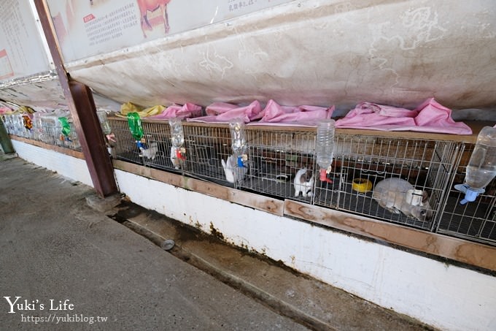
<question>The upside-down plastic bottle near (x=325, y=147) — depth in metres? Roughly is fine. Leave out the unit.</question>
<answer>0.98</answer>
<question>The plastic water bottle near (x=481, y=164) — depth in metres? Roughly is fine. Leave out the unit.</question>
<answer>0.81</answer>
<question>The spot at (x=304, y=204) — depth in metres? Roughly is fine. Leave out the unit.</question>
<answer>1.11</answer>
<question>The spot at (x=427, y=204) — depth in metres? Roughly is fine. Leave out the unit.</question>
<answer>0.98</answer>
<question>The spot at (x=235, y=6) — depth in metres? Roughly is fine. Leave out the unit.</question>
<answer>0.87</answer>
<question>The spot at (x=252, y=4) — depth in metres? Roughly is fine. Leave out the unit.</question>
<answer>0.84</answer>
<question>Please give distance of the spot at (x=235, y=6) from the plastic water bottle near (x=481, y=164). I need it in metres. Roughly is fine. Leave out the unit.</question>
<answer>0.95</answer>
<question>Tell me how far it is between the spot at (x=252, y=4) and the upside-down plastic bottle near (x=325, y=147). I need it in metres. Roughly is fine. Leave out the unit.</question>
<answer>0.56</answer>
